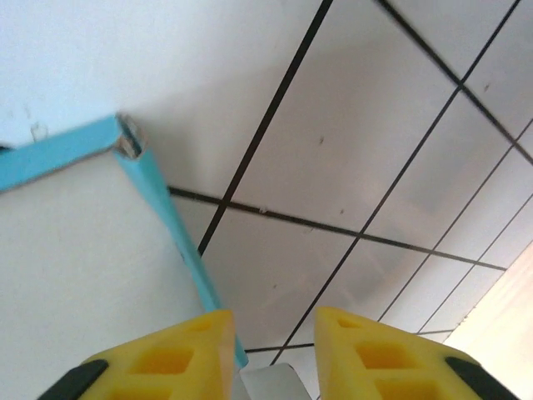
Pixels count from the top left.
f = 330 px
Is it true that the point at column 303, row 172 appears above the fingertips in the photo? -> yes
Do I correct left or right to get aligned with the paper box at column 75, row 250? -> left
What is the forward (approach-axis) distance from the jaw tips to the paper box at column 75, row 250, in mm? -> about 33 mm
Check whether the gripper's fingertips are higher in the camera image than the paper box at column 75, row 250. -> no
